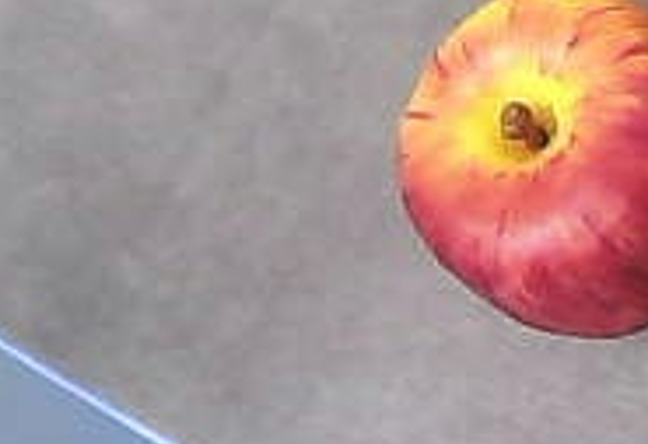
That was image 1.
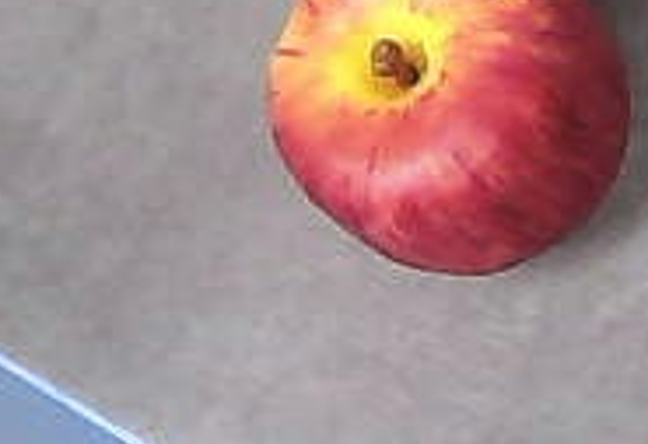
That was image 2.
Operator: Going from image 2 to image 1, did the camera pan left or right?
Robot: Left
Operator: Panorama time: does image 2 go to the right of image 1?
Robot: Yes
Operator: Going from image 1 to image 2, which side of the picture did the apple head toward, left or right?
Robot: Left
